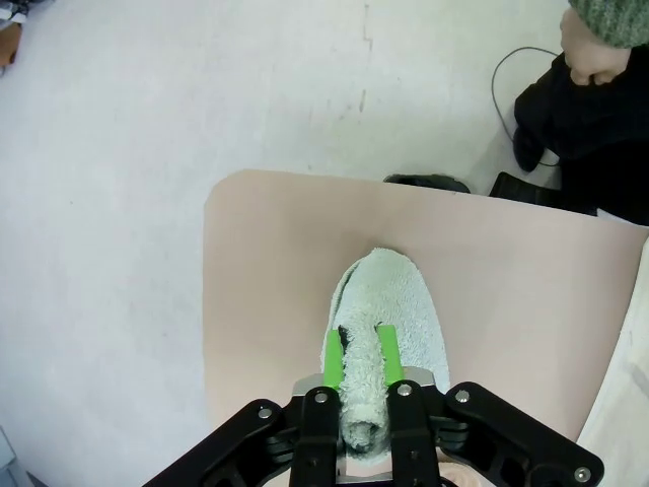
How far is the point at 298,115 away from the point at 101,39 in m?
1.024

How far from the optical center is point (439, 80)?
1029 millimetres

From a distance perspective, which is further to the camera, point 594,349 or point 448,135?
point 448,135

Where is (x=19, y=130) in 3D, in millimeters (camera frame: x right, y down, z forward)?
(-1624, -631, 1422)

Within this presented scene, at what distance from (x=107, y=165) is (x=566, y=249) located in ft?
5.103

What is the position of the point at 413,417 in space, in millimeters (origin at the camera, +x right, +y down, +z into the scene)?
(25, 47, 92)

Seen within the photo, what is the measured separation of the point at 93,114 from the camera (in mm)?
1294

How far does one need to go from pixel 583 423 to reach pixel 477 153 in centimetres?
92.0

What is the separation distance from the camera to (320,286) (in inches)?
12.63

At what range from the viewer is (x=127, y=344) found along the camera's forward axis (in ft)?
4.868

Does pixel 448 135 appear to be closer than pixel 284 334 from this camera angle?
No

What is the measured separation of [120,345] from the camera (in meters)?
1.497

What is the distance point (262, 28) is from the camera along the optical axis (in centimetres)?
109.9

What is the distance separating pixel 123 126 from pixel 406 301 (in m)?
1.472

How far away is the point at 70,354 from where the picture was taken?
160.6 cm

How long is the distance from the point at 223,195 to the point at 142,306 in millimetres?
1313

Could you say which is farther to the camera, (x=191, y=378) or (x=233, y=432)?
(x=191, y=378)

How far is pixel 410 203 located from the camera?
29.1 centimetres

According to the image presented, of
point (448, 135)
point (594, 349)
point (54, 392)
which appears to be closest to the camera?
point (594, 349)

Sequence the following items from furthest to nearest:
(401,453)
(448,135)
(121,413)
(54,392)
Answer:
(54,392)
(121,413)
(448,135)
(401,453)

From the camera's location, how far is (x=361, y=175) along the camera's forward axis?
113.6 centimetres

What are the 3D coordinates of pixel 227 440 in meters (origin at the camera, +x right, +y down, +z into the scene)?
(-0.027, 0.054, 0.092)

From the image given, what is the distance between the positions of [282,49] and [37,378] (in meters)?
2.383
